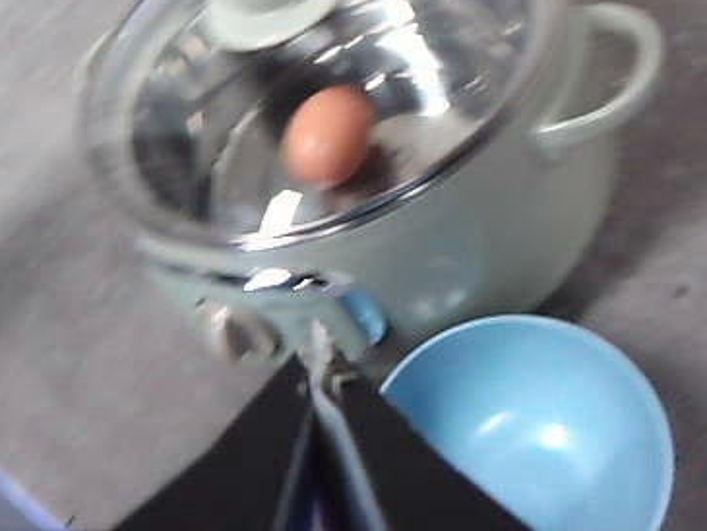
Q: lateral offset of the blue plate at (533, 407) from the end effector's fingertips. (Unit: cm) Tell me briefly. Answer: About 9.5 centimeters right, I think.
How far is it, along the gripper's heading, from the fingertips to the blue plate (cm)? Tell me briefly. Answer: Something like 21.2 centimeters.
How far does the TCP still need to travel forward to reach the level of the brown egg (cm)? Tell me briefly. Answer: Around 30.4 centimeters forward.
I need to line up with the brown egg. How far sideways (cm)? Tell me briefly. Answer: Roughly 0.5 centimeters right for the brown egg.
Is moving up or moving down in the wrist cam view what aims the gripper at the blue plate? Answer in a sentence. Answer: Camera frame says down.
